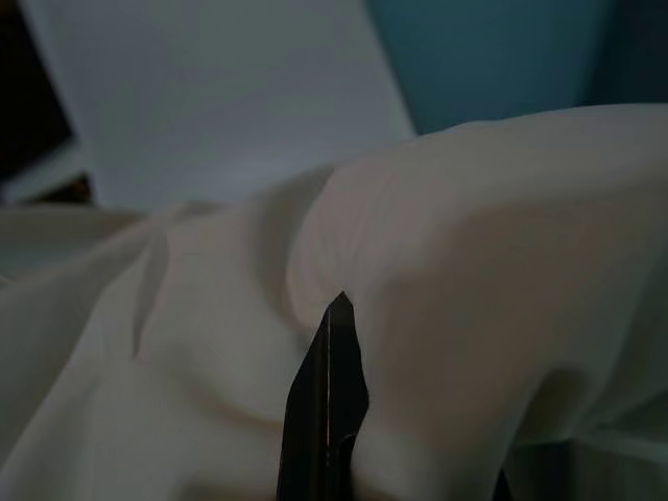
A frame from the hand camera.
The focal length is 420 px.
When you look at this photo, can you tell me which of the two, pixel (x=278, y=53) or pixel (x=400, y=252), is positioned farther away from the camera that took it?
pixel (x=278, y=53)

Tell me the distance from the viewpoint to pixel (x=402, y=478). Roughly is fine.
about 0.06 m

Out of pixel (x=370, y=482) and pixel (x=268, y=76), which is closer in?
pixel (x=370, y=482)

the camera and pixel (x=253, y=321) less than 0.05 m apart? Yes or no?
no

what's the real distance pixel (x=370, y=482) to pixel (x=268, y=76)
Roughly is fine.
about 0.49 m

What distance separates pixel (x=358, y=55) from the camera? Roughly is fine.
about 0.47 m

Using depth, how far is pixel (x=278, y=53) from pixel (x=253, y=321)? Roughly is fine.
about 0.43 m

